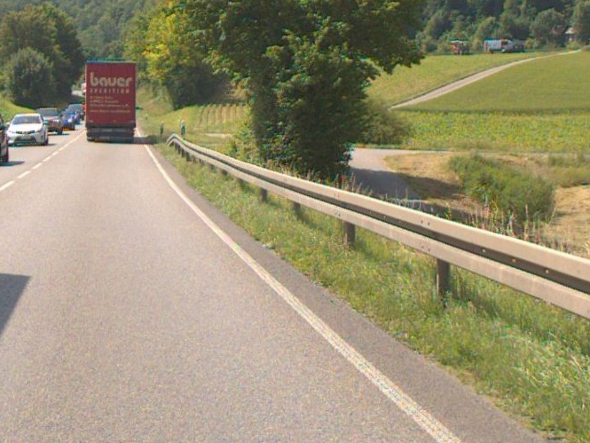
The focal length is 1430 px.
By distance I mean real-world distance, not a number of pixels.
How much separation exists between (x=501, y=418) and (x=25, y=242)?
10427mm

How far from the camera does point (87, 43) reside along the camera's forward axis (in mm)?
70672

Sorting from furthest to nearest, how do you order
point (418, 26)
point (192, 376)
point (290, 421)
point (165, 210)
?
point (418, 26)
point (165, 210)
point (192, 376)
point (290, 421)

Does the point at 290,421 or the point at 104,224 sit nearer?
the point at 290,421

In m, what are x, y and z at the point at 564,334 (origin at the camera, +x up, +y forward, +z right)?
(-0.68, 9.59, 1.71)

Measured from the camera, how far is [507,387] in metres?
8.46

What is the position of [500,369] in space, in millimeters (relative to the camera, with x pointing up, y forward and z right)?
(-825, 8800, 1200)

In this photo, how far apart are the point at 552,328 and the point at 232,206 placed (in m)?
14.3

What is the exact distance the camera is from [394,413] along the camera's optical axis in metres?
7.73

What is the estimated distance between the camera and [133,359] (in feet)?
29.7

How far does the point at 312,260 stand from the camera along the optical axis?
599 inches

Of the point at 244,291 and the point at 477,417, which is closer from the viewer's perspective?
the point at 477,417

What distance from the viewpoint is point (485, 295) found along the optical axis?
11262mm

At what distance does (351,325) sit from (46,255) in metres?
5.58

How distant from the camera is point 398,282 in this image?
12542 mm

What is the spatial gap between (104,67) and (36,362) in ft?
207

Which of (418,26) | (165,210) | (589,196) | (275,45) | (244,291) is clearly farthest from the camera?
(589,196)

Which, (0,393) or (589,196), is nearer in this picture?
(0,393)

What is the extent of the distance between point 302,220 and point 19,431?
1217 centimetres

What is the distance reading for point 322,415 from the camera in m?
7.55

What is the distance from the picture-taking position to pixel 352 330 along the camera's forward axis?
35.0 ft

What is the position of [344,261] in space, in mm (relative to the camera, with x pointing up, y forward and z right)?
(-368, 14336, 476)

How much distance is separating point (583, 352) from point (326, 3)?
39.9m
